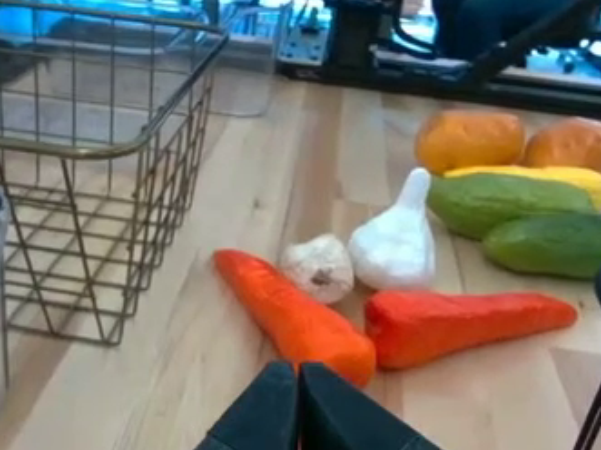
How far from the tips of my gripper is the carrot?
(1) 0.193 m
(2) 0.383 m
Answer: 1
